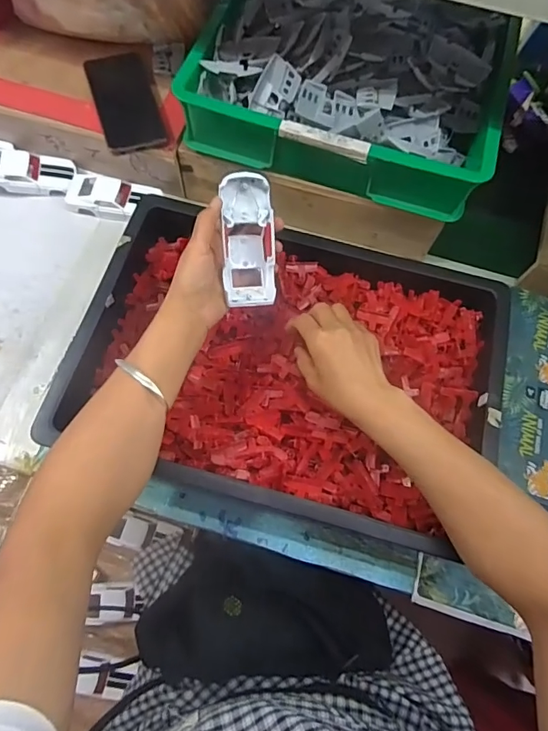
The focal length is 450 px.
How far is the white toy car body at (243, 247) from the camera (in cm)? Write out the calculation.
Edge pixels: (244, 171), (251, 307)
Physical size: about 14.2 cm
Size in the image = sqrt((251 - 244)^2 + (307 - 171)^2) = 136 px
Depth = focal length * physical size / size in the image = 450 * 14.2 / 136 = 47.0 cm
